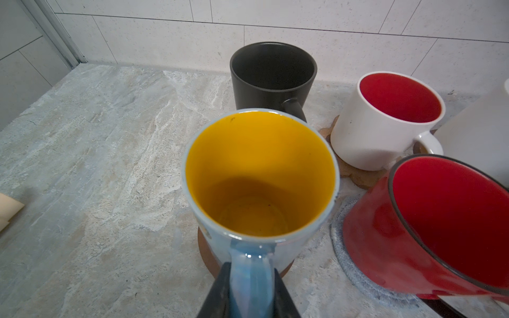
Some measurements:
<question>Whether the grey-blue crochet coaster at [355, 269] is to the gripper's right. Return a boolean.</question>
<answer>True</answer>
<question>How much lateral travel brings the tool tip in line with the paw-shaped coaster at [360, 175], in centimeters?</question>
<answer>I'd say 15.4 centimeters to the right.</answer>
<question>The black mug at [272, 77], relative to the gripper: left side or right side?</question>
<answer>Right!</answer>
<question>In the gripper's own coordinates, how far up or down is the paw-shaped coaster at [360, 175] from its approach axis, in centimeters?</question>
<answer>The TCP, moving up or down in the gripper frame to center on the paw-shaped coaster at [360, 175], needs to go 2.5 centimeters down.</answer>
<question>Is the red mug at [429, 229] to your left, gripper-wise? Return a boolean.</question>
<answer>False</answer>
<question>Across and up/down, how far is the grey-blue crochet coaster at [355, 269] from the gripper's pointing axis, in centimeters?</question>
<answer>Shift 11.2 centimeters to the right and 7.8 centimeters down.</answer>
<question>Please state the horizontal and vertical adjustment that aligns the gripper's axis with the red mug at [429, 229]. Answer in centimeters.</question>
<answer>The alignment correction needed for the red mug at [429, 229] in the gripper's frame is 18.5 centimeters to the right and 4.2 centimeters down.</answer>
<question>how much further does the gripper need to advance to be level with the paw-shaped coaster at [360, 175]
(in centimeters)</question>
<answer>Still 14.2 centimeters.</answer>
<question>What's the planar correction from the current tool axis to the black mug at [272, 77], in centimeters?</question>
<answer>The sideways and vertical offset from the gripper's axis to the black mug at [272, 77] is 3.7 centimeters to the right and 8.3 centimeters up.</answer>
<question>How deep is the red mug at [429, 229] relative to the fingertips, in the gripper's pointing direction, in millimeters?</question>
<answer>The red mug at [429, 229] is 70 millimeters ahead.</answer>
